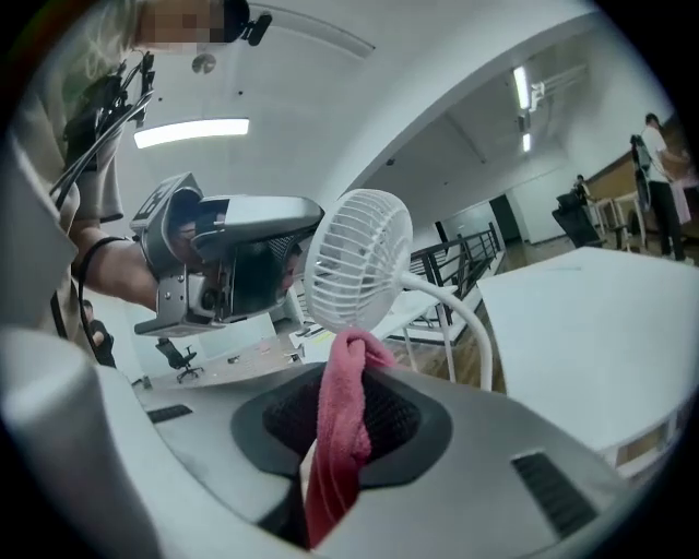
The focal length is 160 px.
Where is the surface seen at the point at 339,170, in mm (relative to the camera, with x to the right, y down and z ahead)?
(-124, -1497, 2101)

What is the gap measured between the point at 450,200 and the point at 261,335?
313.75 inches

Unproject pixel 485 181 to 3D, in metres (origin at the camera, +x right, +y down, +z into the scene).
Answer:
(4.849, -3.329, 4.302)

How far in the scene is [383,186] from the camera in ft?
14.844

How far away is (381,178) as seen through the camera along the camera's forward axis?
411.6 cm

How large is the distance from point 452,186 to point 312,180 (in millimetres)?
5243

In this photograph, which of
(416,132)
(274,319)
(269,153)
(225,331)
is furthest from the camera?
(274,319)

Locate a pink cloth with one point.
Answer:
[340,415]

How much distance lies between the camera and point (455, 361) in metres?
1.114

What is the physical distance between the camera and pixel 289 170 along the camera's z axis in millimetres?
3035

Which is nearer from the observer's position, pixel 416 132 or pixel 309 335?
pixel 309 335

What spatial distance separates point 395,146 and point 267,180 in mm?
2911

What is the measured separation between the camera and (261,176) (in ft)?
9.520

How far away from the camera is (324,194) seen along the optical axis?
100.43 inches

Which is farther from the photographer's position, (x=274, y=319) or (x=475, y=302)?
(x=274, y=319)

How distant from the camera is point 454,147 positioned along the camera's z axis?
319.0 centimetres

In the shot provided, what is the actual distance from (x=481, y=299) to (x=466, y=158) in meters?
4.584

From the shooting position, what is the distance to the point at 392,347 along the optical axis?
1.747 metres
